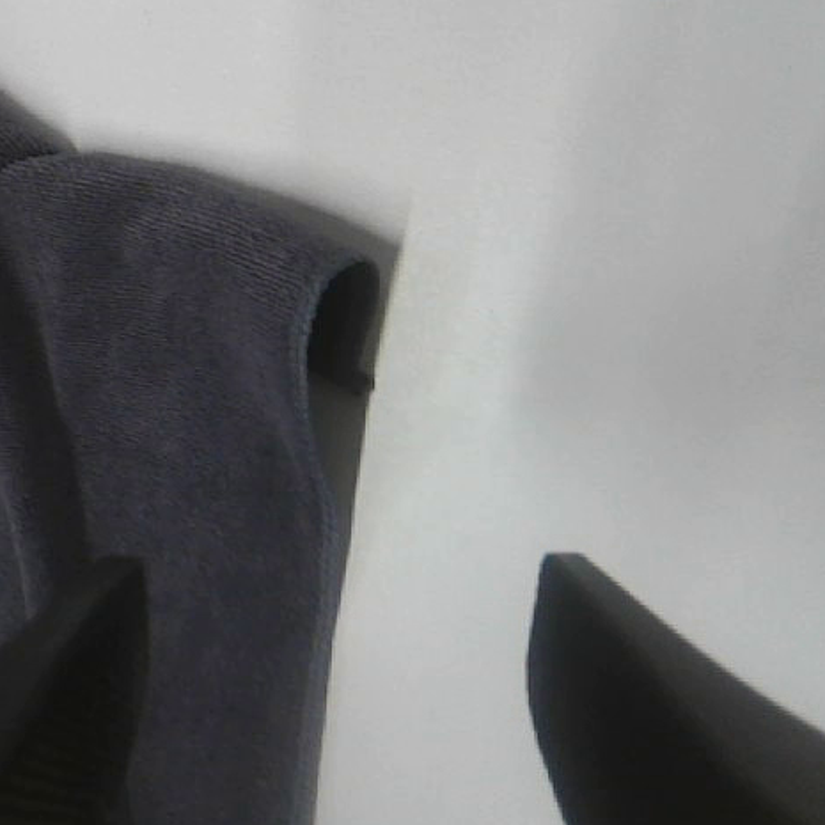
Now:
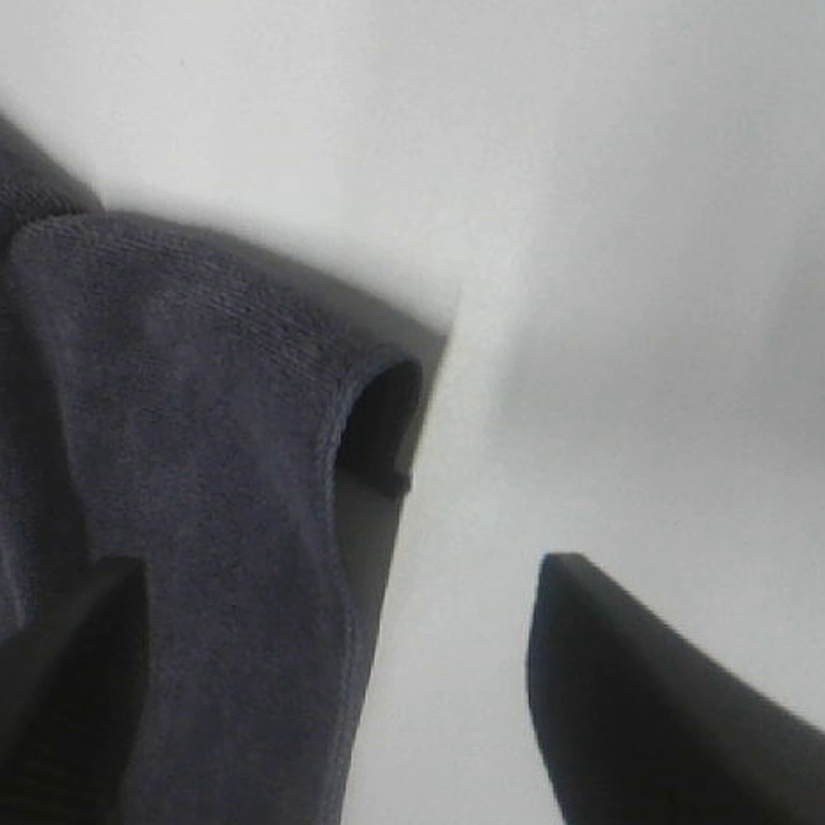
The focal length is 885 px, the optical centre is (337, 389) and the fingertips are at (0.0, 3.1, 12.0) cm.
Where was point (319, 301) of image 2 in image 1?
[283, 214]
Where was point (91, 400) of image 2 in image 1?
[74, 329]
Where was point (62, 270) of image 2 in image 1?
[43, 206]
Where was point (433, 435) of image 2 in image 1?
[394, 335]
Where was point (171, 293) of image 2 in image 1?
[146, 219]
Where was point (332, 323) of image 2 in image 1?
[297, 230]
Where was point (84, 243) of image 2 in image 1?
[62, 179]
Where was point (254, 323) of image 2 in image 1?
[227, 236]
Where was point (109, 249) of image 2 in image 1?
[86, 182]
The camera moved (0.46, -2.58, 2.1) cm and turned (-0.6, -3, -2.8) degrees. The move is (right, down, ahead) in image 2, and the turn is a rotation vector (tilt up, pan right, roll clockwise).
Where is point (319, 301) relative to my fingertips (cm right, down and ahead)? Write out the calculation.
Same point in image 1: (283, 214)
Lens distortion: small
Corrected for the turn = (283, 214) rotated by (0.6, 3, 2.8) degrees = (338, 203)
Shift in y = 203 - 301 = -98 px
Pixels from centre = 203 - 389 = -186 px
Depth = (focal length · move down - pixels from centre · move ahead) / shift = (885 · (-2.58) - (-186) · 2.1) / (-98) = (-2283.3 - (-390.6)) / (-98) = -1892.7 / (-98) = 19.3 cm
Right of the camera = (x - centre x) · depth / focal length = (319 - 337) · 19.3 / 885 = -0.4 cm
Down from the camera = (y - centre y) · depth / focal length = (301 - 389) · 19.3 / 885 = -1.9 cm
From the fingertips = (right, down, depth) - fingertips = (-0.4, -1.9, 19.3) - (0.0, 3.1, 12.0) = (-0.4, -5.0, 7.3) cm
Between the fingers? no
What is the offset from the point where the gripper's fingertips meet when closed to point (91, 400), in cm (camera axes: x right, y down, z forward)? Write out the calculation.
Same point in image 1: (74, 329)
Lens distortion: small
Corrected for the turn = (74, 329) rotated by (0.6, 3, 2.8) degrees = (127, 309)
Shift in y = 309 - 400 = -91 px
Pixels from centre = 309 - 389 = -80 px
Depth = (focal length · move down - pixels from centre · move ahead) / shift = (885 · (-2.58) - (-80) · 2.1) / (-91) = (-2283.3 - (-168)) / (-91) = -2115.3 / (-91) = 23.2 cm
Right of the camera = (x - centre x) · depth / focal length = (91 - 337) · 23.2 / 885 = -6.4 cm
Down from the camera = (y - centre y) · depth / focal length = (400 - 389) · 23.2 / 885 = 0.3 cm
From the fingertips = (right, down, depth) - fingertips = (-6.4, 0.3, 23.2) - (0.0, 3.1, 12.0) = (-6.4, -2.8, 11.2) cm
Between the fingers? no
